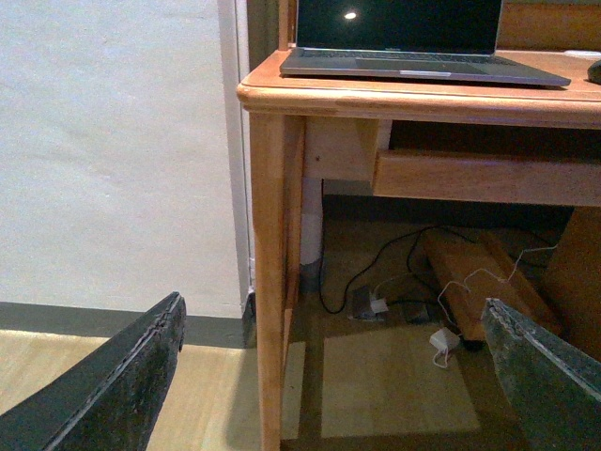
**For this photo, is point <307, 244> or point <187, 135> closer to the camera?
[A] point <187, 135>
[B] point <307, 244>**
A

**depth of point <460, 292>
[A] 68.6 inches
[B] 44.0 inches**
B

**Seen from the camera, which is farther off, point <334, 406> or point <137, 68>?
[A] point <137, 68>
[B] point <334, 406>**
B

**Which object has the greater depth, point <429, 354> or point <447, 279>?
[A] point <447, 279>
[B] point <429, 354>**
A

